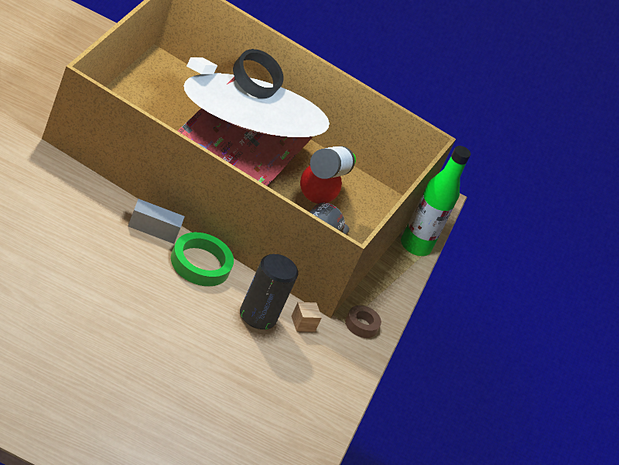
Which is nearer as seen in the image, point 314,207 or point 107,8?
point 314,207

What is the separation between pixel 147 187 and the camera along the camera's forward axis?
13.103 feet

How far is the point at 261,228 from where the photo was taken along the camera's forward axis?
392.5 cm

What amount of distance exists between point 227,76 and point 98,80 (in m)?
0.233

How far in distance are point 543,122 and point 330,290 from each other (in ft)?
7.641

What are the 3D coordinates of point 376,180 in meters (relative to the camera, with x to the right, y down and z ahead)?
(0.124, -0.097, 4.266)

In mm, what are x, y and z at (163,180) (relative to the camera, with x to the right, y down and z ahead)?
(-251, -88, 3969)

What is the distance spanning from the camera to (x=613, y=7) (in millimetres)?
6666

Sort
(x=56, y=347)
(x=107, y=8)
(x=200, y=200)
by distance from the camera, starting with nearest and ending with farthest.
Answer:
(x=56, y=347)
(x=200, y=200)
(x=107, y=8)

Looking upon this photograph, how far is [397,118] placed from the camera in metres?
4.177

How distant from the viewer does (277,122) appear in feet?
13.366

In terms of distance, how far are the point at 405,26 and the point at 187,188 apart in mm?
2394

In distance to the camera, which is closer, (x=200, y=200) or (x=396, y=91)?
(x=200, y=200)

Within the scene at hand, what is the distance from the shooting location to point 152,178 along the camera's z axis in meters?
3.978

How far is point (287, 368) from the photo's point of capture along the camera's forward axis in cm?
383.4

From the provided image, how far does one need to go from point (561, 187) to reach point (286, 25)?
83.9cm

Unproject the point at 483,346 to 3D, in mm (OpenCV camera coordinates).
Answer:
(410, 266, 5419)

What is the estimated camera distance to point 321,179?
4051 mm

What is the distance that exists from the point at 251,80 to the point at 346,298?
17.20 inches

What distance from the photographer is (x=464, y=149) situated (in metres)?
4.034

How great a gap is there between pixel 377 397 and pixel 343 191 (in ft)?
3.497

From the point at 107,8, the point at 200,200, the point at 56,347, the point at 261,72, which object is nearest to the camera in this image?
the point at 56,347

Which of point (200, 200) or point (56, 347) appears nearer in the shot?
point (56, 347)
